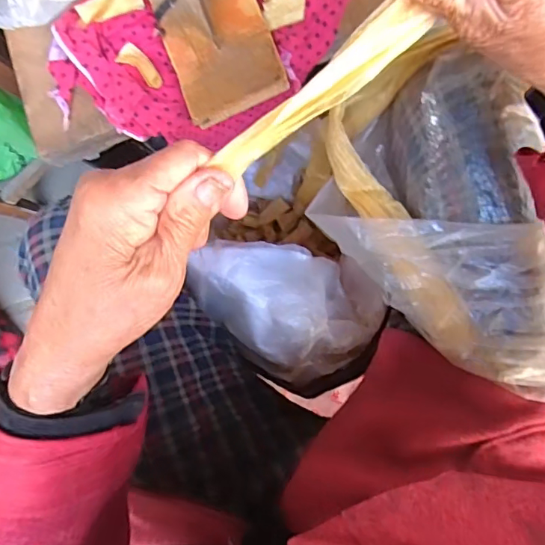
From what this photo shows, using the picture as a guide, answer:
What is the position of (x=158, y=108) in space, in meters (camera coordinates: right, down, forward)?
(-0.092, -0.131, 0.384)

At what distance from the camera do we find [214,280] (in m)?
0.432

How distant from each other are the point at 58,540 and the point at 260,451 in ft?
0.618

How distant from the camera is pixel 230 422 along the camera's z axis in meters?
0.420

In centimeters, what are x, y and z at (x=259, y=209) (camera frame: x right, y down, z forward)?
(-1.6, -7.6, 58.8)

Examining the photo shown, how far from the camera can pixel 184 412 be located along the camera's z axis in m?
0.397

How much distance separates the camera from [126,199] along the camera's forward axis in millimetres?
198

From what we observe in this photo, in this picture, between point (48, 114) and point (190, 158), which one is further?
point (48, 114)

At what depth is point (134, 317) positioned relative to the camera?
209 millimetres

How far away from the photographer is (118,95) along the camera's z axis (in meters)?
0.380

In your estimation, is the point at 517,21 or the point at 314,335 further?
the point at 314,335

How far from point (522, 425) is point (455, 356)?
6.4cm

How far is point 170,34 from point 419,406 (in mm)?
345

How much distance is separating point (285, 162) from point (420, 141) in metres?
0.244

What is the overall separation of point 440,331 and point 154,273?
24.0 centimetres

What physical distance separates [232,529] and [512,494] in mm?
208

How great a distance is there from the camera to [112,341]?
212 mm

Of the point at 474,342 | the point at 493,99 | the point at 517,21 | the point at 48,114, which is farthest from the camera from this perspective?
the point at 48,114

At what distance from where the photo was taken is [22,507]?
23.9 cm

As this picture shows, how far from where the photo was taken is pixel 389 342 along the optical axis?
41.1 cm

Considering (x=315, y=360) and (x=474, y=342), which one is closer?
(x=474, y=342)

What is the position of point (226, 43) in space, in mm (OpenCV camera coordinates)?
(-36, -176, 365)

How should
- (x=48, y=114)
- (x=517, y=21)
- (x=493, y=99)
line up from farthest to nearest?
1. (x=48, y=114)
2. (x=493, y=99)
3. (x=517, y=21)
